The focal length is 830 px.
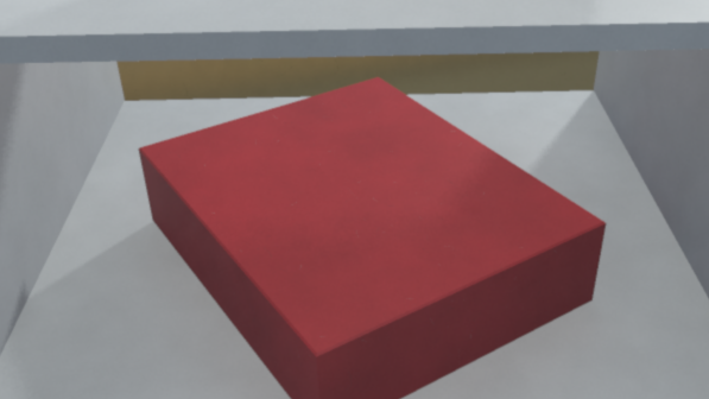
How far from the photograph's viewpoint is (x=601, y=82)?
523mm

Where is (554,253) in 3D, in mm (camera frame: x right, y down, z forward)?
(81, 22, 332)

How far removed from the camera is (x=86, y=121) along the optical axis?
466mm

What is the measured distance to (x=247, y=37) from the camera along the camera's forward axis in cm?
19.8

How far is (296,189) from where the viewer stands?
36.9 centimetres

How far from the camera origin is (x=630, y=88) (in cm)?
46.8

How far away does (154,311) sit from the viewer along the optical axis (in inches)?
14.53

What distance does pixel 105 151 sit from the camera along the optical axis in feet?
1.604

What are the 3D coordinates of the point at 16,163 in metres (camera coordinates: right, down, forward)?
(-0.150, -0.016, 0.371)

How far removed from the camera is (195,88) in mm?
863

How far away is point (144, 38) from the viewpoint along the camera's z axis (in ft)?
0.648
